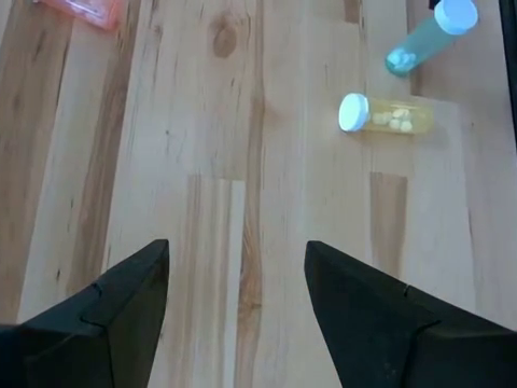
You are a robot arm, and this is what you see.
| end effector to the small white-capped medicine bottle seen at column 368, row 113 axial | 15.2 cm |
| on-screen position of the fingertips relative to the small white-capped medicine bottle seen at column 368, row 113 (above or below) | below |
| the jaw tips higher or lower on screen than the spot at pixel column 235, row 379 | higher |
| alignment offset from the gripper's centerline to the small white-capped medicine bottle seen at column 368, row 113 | right: 9.8 cm, up: 2.7 cm |
